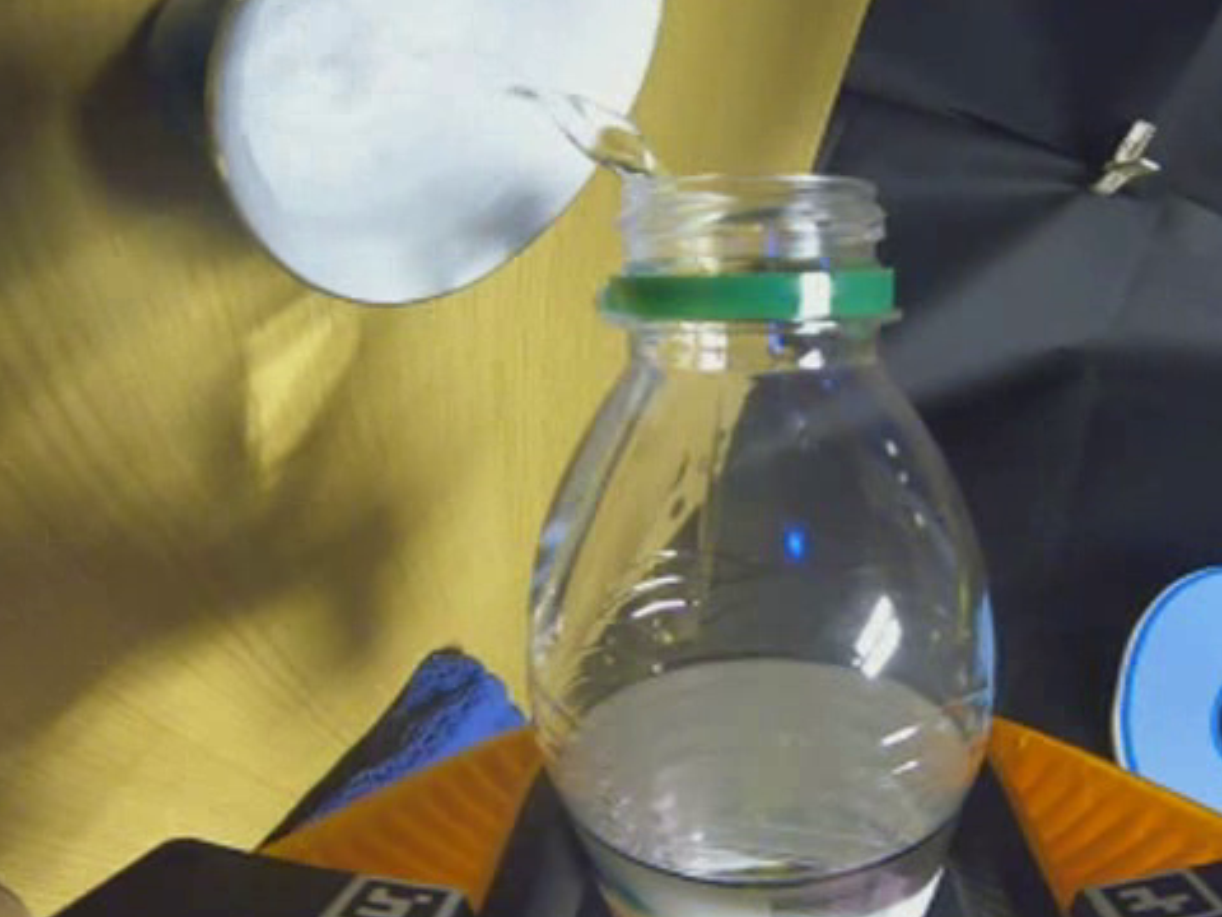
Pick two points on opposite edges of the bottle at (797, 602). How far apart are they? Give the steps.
Real span ≈ 5.8 cm
Opposite edges: (533, 602), (986, 602)
Span in the image = 986 - 533 = 453 px
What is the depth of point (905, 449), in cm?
10.0
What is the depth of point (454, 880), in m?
0.089
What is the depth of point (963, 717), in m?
0.105
